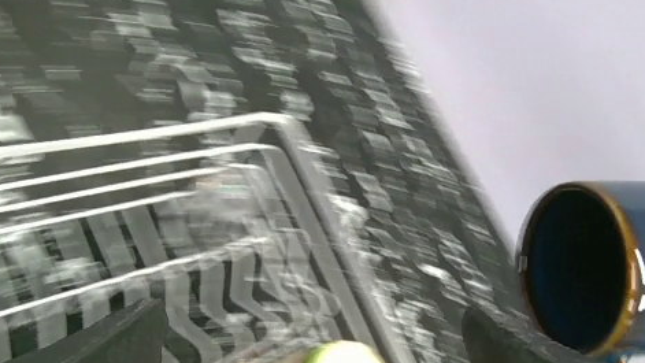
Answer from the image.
Q1. Does the dish rack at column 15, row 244 lie left or right of the jaws?
A1. left

Q2. What's the along-axis gap between the gripper tips and the mug? Measure in cm. Roughly is fine. Don't use digits.
A2. three centimetres

Q3. How far does the dish rack lie from the point of view of this shot? Measure in cm. Roughly is fine. Don't use digits.
A3. forty-two centimetres

Q4. Side offset from my fingertips to the mug? Measure in cm. Roughly is fine. Don't use digits.
A4. right ten centimetres

